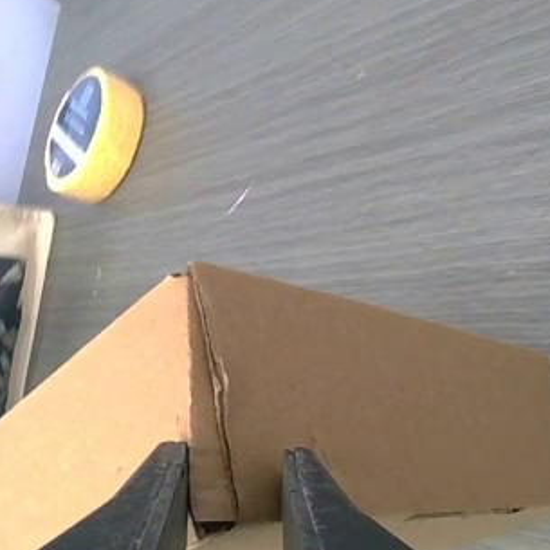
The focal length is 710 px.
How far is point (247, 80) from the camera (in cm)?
48.7
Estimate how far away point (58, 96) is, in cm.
76.1
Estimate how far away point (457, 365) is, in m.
0.215
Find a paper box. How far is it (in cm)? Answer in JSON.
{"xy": [444, 426], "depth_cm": 19.7}
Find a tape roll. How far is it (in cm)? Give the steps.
Location: (94, 134)
Opposite edges: (74, 197), (115, 75)
Size in pixels = sqrt((115 - 74)**2 + (197 - 75)**2) = 129 px
Real size ~ 10.6 cm
Distance = focal length * real size / size in pixels = 710 * 10.6 / 129 = 58.3 cm
